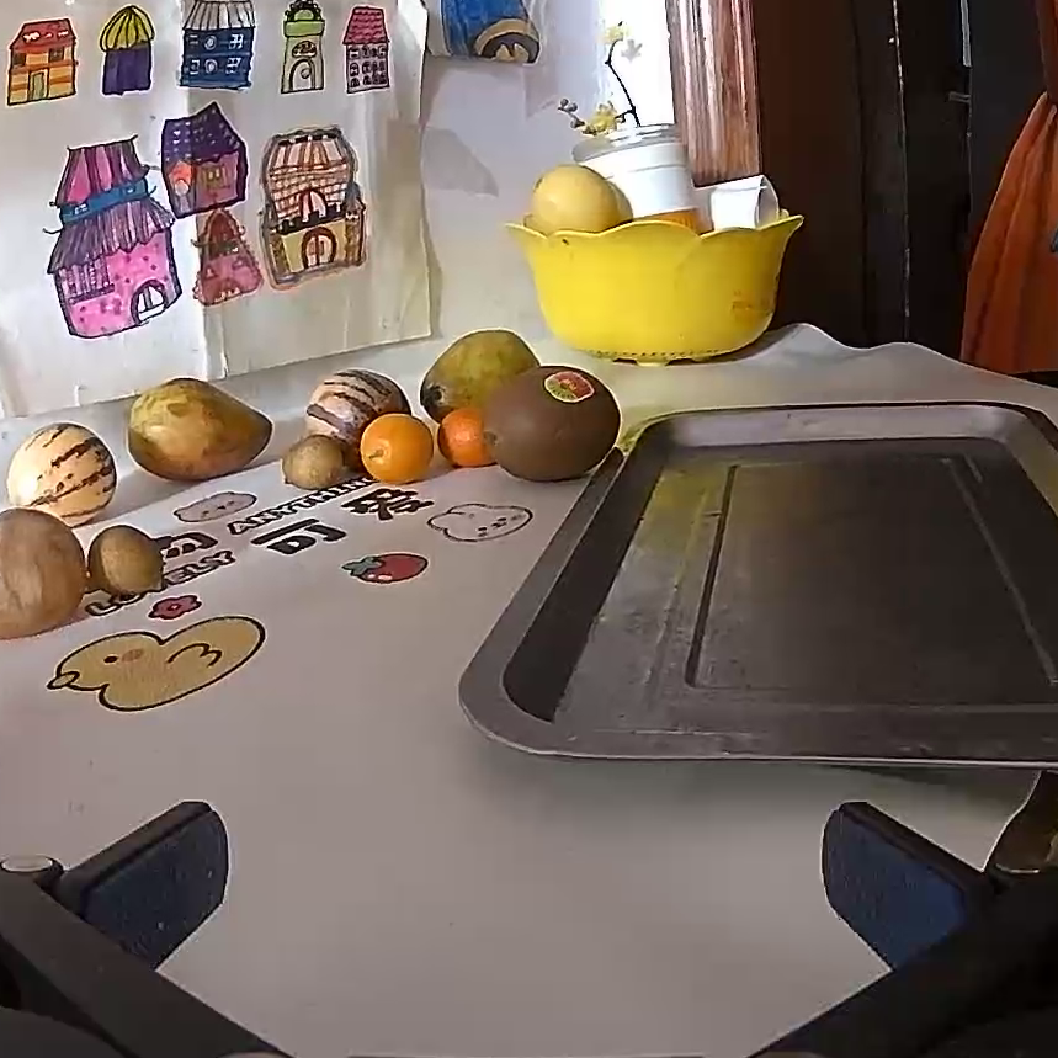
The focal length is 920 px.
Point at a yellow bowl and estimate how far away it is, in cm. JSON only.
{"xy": [639, 293], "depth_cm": 56.9}
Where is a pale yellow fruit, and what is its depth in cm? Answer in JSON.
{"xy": [572, 198], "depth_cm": 54.4}
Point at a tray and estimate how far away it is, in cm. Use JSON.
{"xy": [899, 581], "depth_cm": 28.0}
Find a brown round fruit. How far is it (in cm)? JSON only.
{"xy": [24, 577], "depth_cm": 28.5}
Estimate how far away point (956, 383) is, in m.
0.542
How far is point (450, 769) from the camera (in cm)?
21.7
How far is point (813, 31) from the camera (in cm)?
67.4
